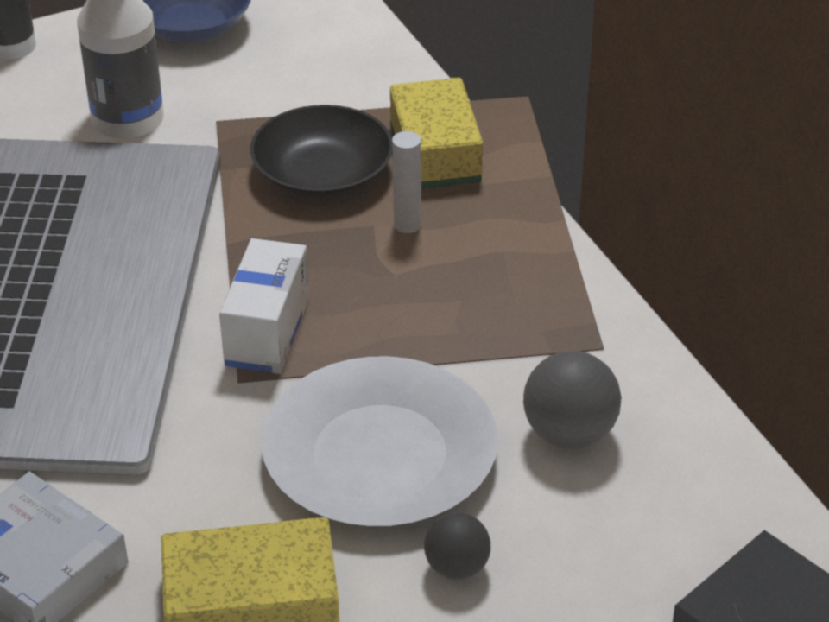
Less than 200 cm from the camera: is that where the ball at (572, 399) is?
=> yes
Work out how far the bowl at (195, 18) is from the camera's viewpoint. Reply in plain English.
=> From the look of it, the bowl at (195, 18) is 168 cm from the camera.
Camera distance of point (67, 153)? Reply in plain English.
=> The z-distance from the camera to point (67, 153) is 151 cm.
